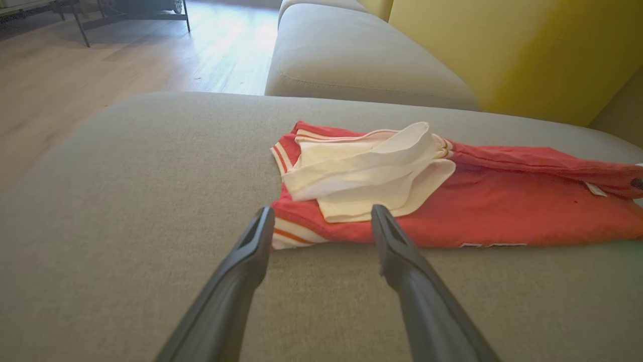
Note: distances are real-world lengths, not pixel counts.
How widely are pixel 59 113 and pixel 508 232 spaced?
4.688 ft

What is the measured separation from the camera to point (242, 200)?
8.59 inches

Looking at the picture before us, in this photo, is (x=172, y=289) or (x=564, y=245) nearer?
(x=172, y=289)

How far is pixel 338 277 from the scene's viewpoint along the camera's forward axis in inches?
7.11

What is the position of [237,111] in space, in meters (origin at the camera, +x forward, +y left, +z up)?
(0.342, 0.118, 0.112)

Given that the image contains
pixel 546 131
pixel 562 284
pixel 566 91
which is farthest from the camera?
pixel 566 91

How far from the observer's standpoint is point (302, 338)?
0.153 m

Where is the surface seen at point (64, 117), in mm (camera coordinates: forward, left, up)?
(899, 996, 285)

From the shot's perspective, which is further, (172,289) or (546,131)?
(546,131)

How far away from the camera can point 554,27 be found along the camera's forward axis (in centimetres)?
51.0

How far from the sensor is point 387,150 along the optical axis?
0.663 ft

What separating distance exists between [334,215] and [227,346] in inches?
5.41

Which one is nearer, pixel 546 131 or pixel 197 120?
pixel 197 120

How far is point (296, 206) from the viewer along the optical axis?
193mm

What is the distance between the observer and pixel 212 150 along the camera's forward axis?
26.5cm

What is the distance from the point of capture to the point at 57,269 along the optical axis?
0.529 feet

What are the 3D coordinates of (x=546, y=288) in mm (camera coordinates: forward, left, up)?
(194, -185, -80)

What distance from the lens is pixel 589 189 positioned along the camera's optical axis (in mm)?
273

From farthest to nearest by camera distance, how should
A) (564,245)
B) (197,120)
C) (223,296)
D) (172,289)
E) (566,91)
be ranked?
(566,91)
(197,120)
(564,245)
(172,289)
(223,296)

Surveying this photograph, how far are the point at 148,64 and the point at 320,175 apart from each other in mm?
1642

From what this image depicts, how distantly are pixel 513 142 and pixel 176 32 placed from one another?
7.554 feet

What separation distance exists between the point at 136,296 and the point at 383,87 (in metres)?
0.595

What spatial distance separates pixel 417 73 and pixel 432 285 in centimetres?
68.7
